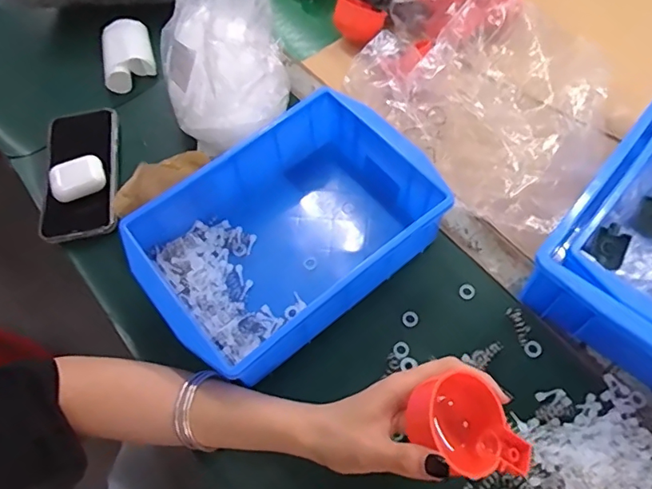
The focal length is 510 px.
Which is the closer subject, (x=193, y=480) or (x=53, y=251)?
(x=193, y=480)

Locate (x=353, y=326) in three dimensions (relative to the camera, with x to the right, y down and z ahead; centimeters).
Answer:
(2.5, 7.3, 46.1)

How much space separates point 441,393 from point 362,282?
0.124 metres

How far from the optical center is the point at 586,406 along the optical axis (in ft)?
1.357

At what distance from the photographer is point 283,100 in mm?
548

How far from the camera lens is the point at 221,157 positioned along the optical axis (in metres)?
0.458

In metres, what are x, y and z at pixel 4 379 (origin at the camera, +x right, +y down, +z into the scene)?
(-0.227, 0.096, 0.363)

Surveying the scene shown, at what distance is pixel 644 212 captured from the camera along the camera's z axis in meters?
0.470

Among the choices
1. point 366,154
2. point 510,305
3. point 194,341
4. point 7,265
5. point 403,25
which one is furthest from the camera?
point 7,265

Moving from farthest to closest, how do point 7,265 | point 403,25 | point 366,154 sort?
point 7,265 → point 403,25 → point 366,154

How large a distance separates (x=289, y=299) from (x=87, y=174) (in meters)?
0.242

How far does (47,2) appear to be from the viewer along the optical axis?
638 millimetres

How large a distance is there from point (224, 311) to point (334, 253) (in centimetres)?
11.5

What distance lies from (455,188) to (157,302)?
292 millimetres

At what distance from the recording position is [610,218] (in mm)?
462

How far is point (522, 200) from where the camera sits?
1.640ft

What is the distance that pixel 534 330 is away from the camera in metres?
0.446

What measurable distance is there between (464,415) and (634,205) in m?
0.273

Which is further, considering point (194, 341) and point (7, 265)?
point (7, 265)

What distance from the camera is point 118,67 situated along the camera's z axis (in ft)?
1.921

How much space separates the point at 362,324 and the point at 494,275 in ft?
0.430

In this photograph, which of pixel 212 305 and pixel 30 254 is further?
pixel 30 254

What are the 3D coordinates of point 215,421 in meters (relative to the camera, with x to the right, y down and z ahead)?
(-0.082, 0.131, 0.380)
